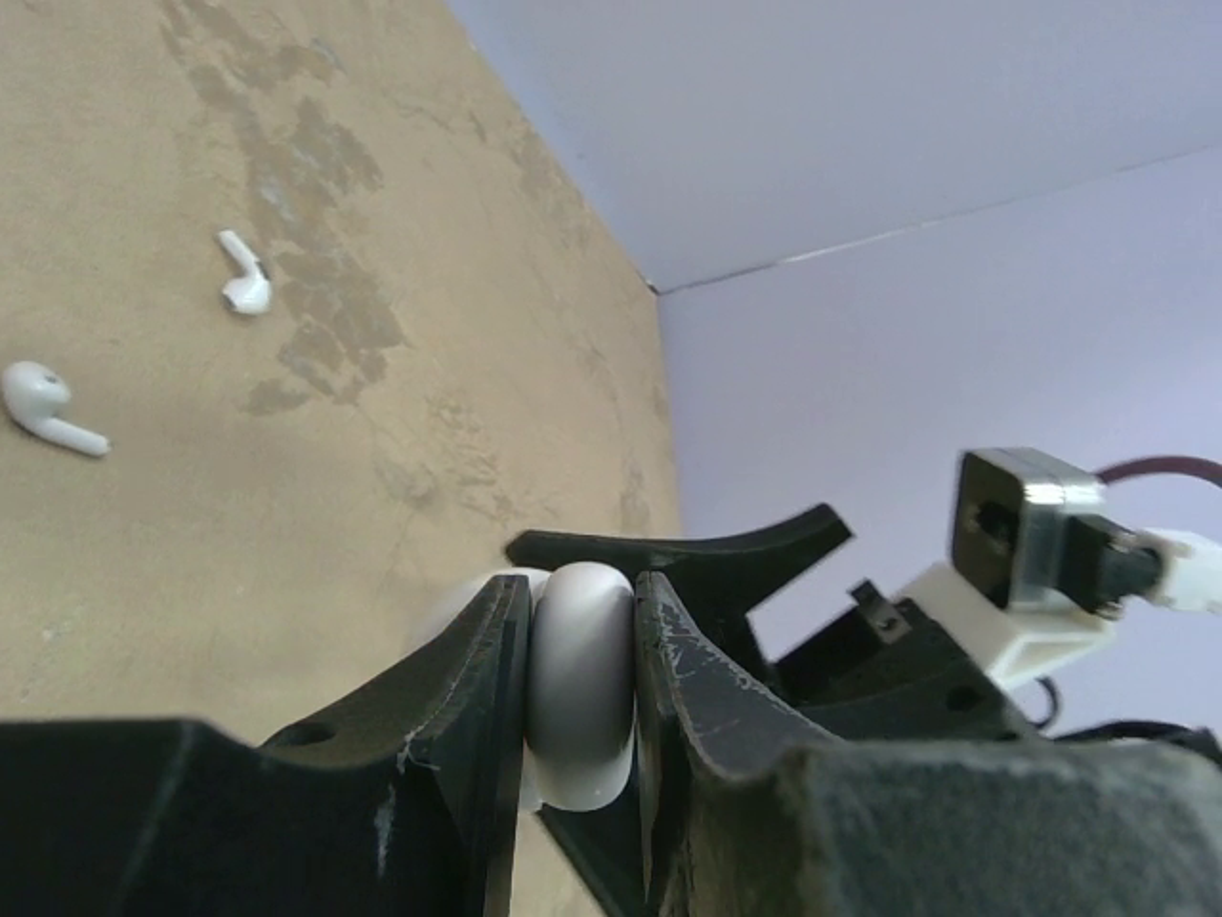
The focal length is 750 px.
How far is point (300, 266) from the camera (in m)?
0.318
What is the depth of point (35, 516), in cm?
20.0
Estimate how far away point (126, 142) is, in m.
0.248
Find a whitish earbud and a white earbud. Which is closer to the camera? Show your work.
Whitish earbud: at (35, 392), depth: about 19.7 cm
White earbud: at (249, 295), depth: about 27.4 cm
Comparison: 19.7 < 27.4
Closer to the camera: whitish earbud
